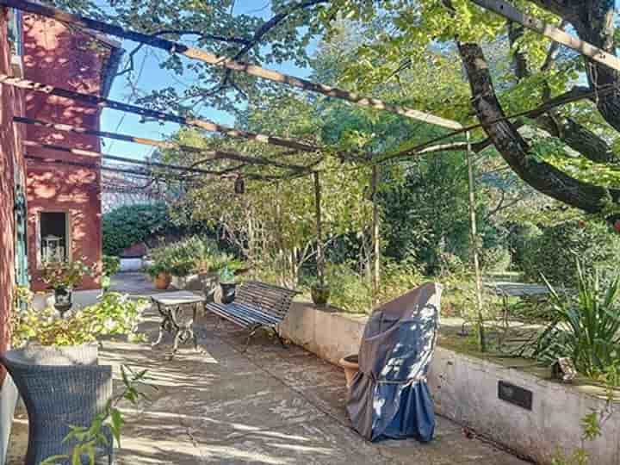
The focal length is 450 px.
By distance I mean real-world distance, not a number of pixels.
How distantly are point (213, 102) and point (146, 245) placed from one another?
12893 millimetres

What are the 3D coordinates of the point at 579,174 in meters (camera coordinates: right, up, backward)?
(2.58, 0.56, -4.29)

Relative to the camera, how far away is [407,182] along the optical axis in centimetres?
1085

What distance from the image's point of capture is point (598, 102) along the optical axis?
12.0ft

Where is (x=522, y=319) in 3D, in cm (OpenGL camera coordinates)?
(229, -93, -484)

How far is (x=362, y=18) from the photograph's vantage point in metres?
4.28

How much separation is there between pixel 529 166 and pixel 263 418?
3.43 metres

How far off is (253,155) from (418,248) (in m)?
4.87

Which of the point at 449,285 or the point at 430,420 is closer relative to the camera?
the point at 430,420

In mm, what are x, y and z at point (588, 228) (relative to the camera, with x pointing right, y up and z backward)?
(5172, 72, -8320)

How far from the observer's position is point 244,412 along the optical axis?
4020 millimetres

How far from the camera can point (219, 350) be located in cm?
616

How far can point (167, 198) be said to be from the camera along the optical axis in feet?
47.4

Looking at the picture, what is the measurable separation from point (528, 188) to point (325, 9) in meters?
9.74

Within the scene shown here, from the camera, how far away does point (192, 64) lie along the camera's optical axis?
16.3 feet

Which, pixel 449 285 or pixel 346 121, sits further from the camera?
pixel 346 121

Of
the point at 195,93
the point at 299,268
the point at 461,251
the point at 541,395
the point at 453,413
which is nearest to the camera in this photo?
the point at 541,395

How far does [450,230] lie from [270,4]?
8.22 meters

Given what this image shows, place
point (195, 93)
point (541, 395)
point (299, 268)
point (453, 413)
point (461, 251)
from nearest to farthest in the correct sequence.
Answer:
point (541, 395) → point (453, 413) → point (195, 93) → point (299, 268) → point (461, 251)

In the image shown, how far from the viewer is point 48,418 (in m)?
2.58

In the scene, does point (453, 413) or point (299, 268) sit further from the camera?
point (299, 268)

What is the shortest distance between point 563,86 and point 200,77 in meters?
3.93

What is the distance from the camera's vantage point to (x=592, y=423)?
2.67 m
